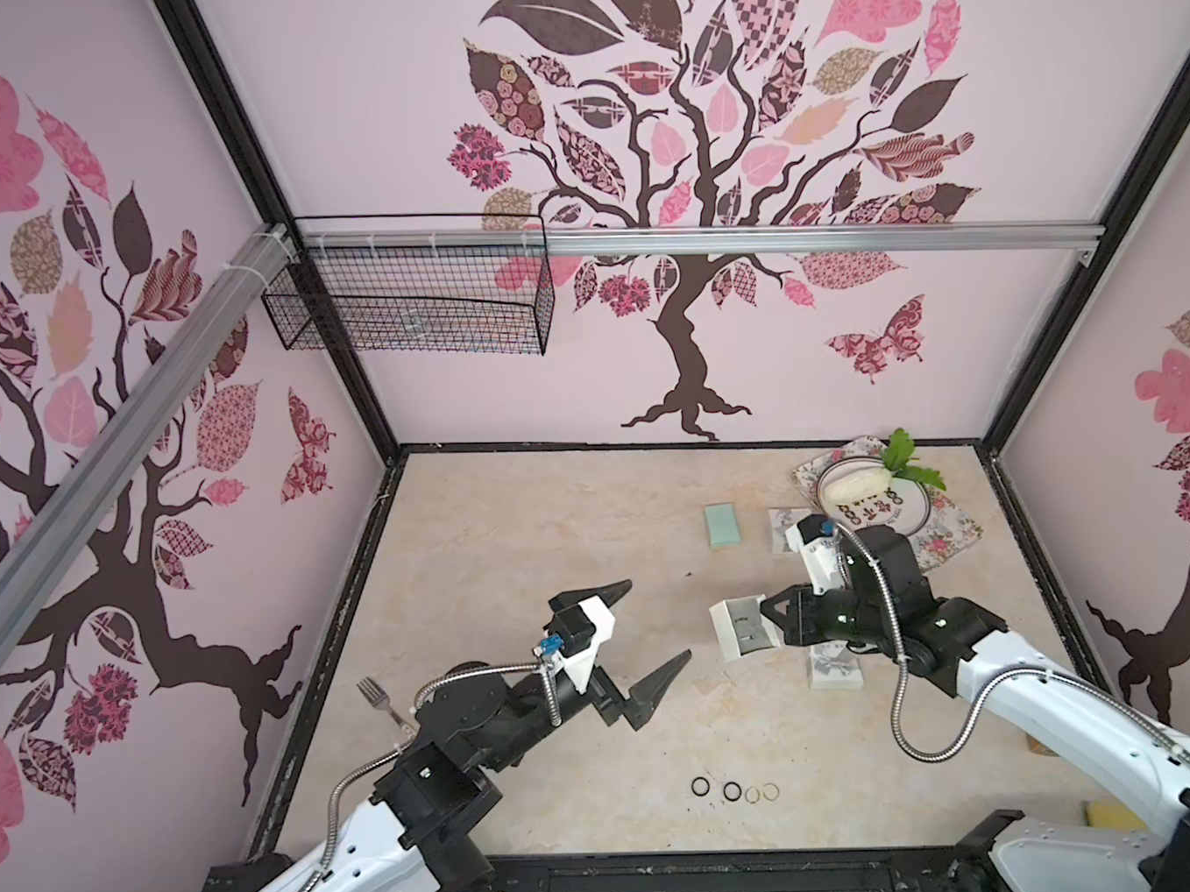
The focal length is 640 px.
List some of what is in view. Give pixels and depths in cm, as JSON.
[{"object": "mint green box lid", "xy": [722, 529], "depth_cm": 107.4}, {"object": "black wire basket", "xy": [439, 284], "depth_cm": 96.9}, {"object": "white toy radish", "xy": [896, 454], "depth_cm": 116.8}, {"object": "black corner frame post", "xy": [1096, 270], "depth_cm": 96.7}]
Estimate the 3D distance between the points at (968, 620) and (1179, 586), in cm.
46.0
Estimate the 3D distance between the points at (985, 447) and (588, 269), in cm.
84.1
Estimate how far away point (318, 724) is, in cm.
88.7
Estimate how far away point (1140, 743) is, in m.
0.46
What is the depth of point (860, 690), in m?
0.91
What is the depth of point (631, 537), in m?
1.10
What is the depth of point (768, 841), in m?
0.80
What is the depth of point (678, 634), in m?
0.98
